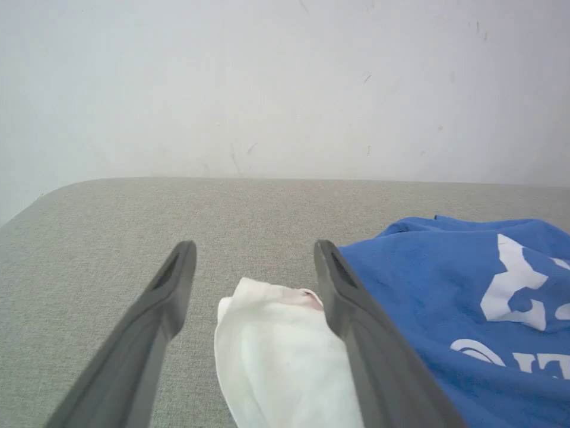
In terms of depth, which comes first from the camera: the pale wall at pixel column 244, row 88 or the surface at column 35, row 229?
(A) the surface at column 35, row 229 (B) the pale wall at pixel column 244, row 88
(A) the surface at column 35, row 229

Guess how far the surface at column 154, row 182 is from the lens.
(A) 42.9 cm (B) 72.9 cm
(A) 42.9 cm

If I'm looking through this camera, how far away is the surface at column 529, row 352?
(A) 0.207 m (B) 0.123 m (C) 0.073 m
(A) 0.207 m

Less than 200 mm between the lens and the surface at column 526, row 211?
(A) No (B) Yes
(A) No

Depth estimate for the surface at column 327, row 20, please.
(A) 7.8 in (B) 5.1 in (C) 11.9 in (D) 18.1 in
(D) 18.1 in

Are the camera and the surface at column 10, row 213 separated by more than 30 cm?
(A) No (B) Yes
(B) Yes

